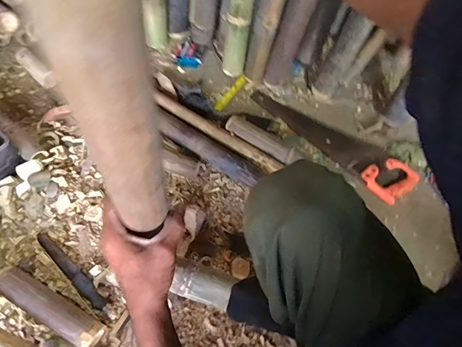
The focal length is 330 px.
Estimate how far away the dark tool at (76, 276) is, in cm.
76.3
